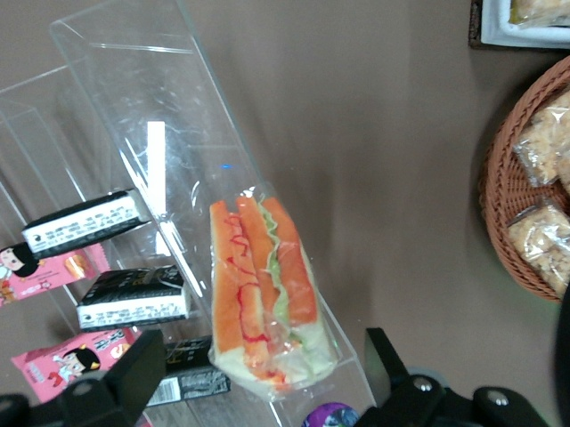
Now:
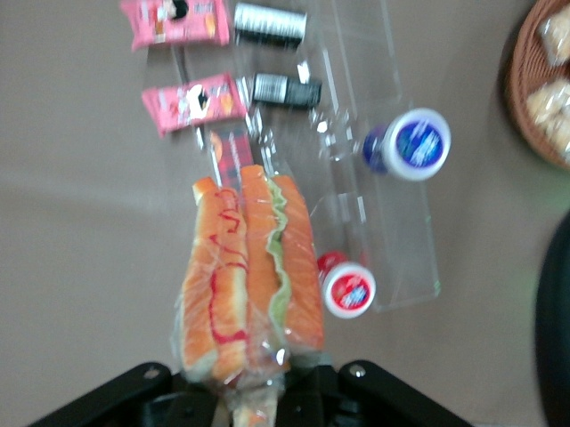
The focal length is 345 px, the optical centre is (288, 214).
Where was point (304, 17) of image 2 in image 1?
[181, 294]
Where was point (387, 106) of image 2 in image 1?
[339, 268]
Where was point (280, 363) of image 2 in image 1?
moved
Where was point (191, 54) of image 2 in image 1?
hidden
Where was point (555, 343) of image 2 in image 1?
out of view
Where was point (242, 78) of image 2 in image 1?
hidden
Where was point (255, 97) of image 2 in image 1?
hidden
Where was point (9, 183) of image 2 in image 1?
out of view
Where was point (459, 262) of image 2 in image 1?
hidden
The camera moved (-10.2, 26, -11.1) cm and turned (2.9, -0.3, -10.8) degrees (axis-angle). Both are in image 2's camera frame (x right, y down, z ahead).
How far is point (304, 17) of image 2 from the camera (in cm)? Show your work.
Same point in image 1: (181, 294)
Lens distortion: small
With the camera's turn undone = (181, 294) rotated by (-2.9, 0.3, 10.8) degrees = (167, 291)
Shift in y = 291 − 17 = 274 px
Pixels from centre = 291 − 214 = 77 px
Depth = (focal length × move down − pixels from centre × move ahead) ÷ shift = (345 × 26 − 77 × (-11.1)) ÷ 274 = (8970 − (-854.7)) ÷ 274 = 9824.7 ÷ 274 = 35.9 cm
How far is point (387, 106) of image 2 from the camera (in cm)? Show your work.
Same point in image 1: (339, 268)
Lens distortion: small
With the camera's turn undone = (339, 268) rotated by (-2.9, 0.3, 10.8) degrees = (329, 295)
Shift in y = 295 − 106 = 189 px
Pixels from centre = 295 − 214 = 81 px
Depth = (focal length × move down − pixels from centre × move ahead) ÷ shift = (345 × 26 − 81 × (-11.1)) ÷ 189 = (8970 − (-899.1)) ÷ 189 = 9869.1 ÷ 189 = 52.2 cm
